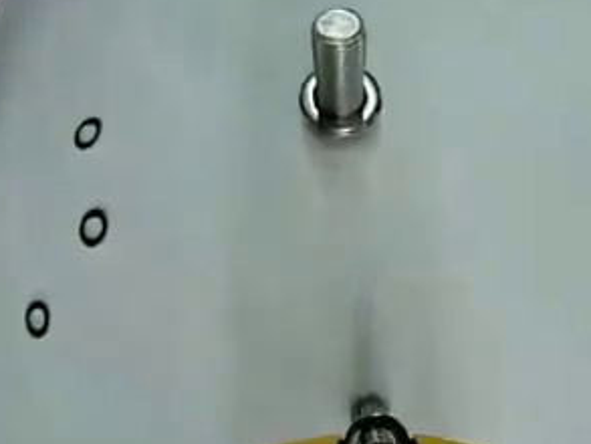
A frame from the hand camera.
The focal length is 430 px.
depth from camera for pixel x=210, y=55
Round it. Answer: 8 inches
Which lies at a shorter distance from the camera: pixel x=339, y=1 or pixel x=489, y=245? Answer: pixel x=489, y=245
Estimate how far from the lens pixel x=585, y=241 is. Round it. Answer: 6 inches
